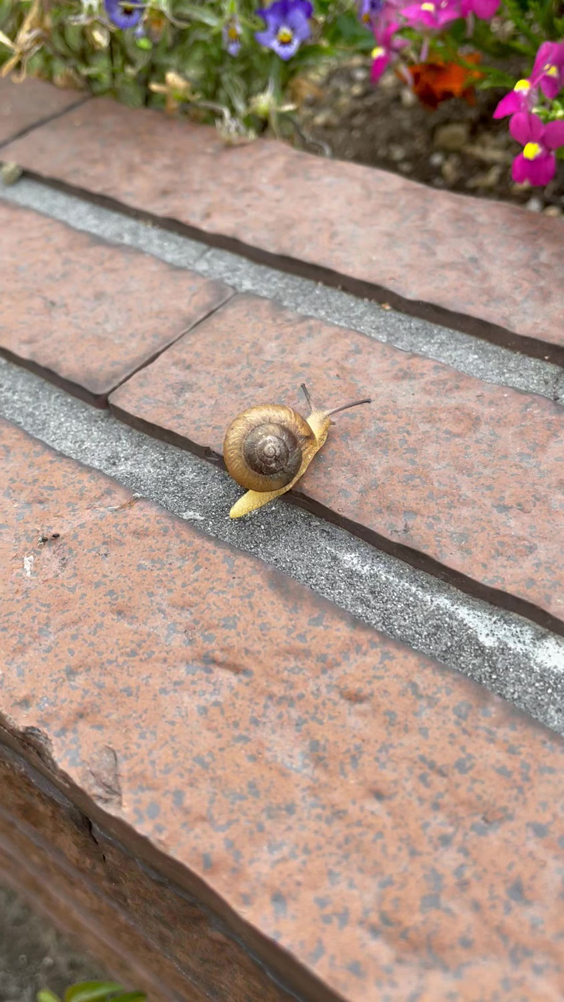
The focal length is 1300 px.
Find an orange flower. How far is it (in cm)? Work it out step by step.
Pixel: (445, 81)
Edges: (413, 86), (483, 74)
Size in the image = sqrt((483 - 413)**2 + (86 - 74)**2) = 71 px
Actual size ~ 4.0 cm
Distance from the camera = focal length * actual size / size in the image = 1300 * 4.0 / 71 = 73.2 cm
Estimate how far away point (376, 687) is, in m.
0.470
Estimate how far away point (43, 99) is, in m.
0.719
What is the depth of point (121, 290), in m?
0.593
